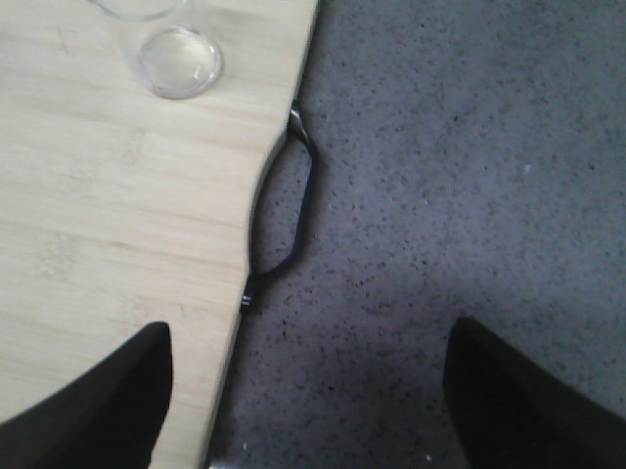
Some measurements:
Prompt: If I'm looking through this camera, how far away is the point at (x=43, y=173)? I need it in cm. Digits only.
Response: 22.6

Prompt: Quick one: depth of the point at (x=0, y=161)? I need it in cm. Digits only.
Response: 22.7

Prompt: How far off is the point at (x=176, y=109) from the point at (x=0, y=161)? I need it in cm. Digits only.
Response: 8.5

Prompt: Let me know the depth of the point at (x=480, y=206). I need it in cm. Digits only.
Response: 25.0

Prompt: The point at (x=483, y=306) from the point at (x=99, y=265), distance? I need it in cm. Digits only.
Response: 17.9

